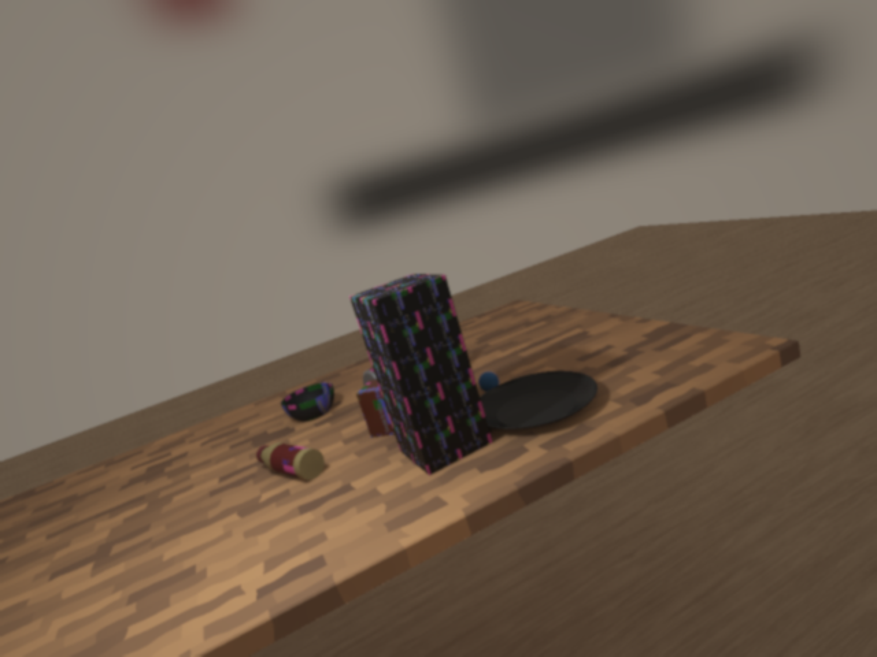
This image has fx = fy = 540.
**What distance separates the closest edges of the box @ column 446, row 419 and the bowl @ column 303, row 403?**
Approximately 28.8cm.

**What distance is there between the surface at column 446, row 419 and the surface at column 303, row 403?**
Approximately 41.5cm.

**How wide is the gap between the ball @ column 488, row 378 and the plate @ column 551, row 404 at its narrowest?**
Approximately 1.5cm.

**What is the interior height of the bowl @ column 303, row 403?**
Approximately 4.2cm.

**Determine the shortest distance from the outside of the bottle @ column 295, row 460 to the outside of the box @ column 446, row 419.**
Approximately 12.0cm.

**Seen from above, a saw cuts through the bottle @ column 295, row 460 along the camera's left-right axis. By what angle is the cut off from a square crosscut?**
Approximately 46 degrees.

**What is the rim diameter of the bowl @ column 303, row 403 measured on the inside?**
Approximately 10.6cm.

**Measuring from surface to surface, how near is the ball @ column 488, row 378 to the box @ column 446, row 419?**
Approximately 10.1cm.

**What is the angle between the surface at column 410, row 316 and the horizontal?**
Approximately 90 degrees.

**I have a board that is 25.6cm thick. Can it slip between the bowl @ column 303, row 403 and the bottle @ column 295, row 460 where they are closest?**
No.

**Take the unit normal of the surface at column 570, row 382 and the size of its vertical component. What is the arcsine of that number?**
Approximately 65 degrees.

